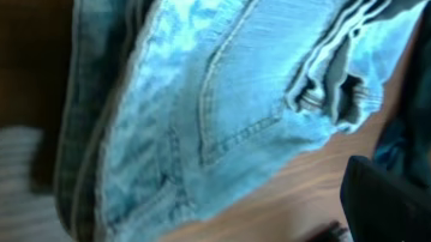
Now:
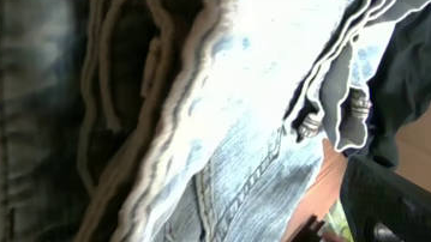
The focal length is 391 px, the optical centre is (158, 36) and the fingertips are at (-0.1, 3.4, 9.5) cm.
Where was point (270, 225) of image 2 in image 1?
[262, 166]
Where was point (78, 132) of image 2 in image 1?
[121, 46]
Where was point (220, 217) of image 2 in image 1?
[218, 141]
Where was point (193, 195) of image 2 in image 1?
[195, 113]
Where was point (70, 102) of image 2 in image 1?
[118, 22]
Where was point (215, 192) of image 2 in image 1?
[215, 121]
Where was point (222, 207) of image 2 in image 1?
[221, 136]
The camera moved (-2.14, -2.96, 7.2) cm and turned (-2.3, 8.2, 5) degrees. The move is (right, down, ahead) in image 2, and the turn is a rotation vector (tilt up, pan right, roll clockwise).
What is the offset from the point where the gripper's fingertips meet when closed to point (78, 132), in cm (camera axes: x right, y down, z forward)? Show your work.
Match in image 1: (121, 46)
Lens distortion: small
Without the rotation = (121, 46) rotated by (2.3, -8.2, -5) degrees = (64, 36)
Disparity in y = 36 - 132 = -96 px
Pixels from centre = 36 - 36 = 0 px
Depth = (focal length * move down - pixels from centre * move ahead) / disparity = (391 * (-2.96) - 0 * 7.2) / (-96) = (-1157.36 - 0) / (-96) = -1157.36 / (-96) = 12.1 cm
Right of the camera = (x - centre x) * depth / focal length = (78 - 158) * 12.1 / 391 = -2.5 cm
Down from the camera = (y - centre y) * depth / focal length = (132 - 36) * 12.1 / 391 = 3.0 cm
Offset = (right, down, depth) - fingertips = (-2.5, 3.0, 12.1) - (-0.1, 3.4, 9.5) = (-2.4, -0.4, 2.6) cm
Would closing now pinch that exact spot? no
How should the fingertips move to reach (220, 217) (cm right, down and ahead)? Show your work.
Match in image 1: (218, 141)
Lens distortion: small
Without the rotation = (218, 141) rotated by (2.3, -8.2, -5) degrees = (169, 120)
Disparity in y = 120 - 217 = -97 px
Pixels from centre = 120 - 36 = 84 px
Depth = (focal length * move down - pixels from centre * move ahead) / disparity = (391 * (-2.96) - 84 * 7.2) / (-97) = (-1157.36 - 604.8) / (-97) = -1762.16 / (-97) = 18.2 cm
Right of the camera = (x - centre x) * depth / focal length = (220 - 158) * 18.2 / 391 = 2.9 cm
Down from the camera = (y - centre y) * depth / focal length = (217 - 36) * 18.2 / 391 = 8.4 cm
Offset = (right, down, depth) - fingertips = (2.9, 8.4, 18.2) - (-0.1, 3.4, 9.5) = (3.0, 5.0, 8.7) cm
Would closing now pinch that exact spot? no
